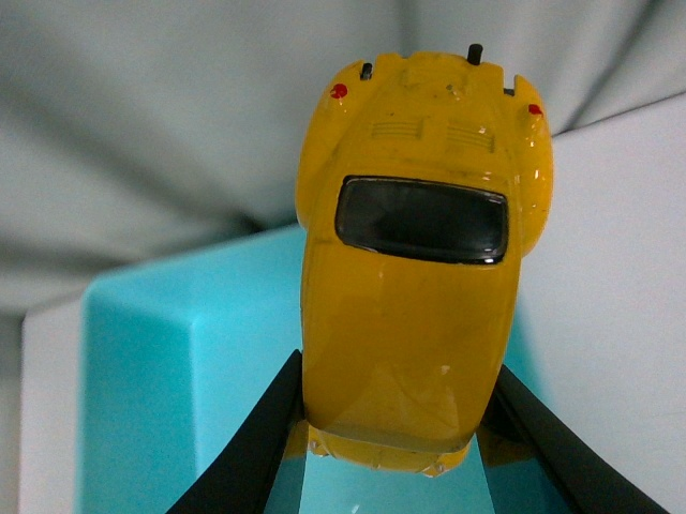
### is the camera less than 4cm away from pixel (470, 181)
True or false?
false

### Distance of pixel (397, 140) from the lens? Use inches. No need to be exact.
3in

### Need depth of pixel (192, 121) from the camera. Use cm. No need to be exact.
19cm

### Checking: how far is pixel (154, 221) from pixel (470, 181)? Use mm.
245mm

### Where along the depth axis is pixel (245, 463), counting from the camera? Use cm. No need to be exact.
6cm

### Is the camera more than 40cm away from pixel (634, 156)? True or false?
false

